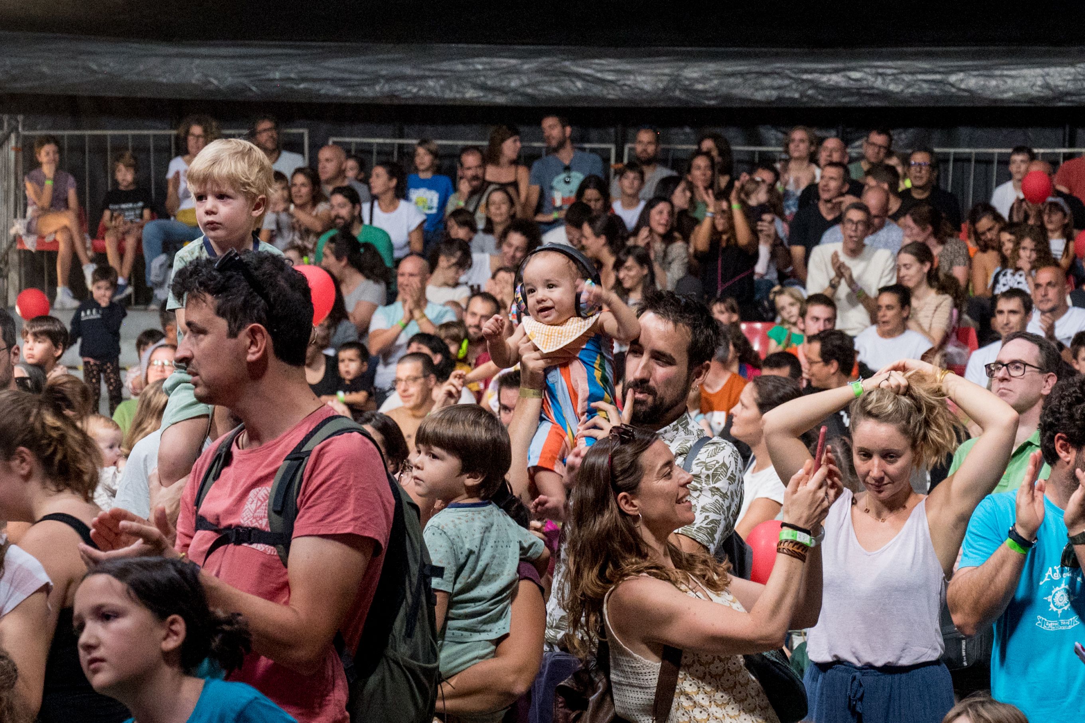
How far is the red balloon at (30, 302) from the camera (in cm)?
969.5
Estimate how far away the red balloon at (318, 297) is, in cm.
435.9
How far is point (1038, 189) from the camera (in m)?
9.180
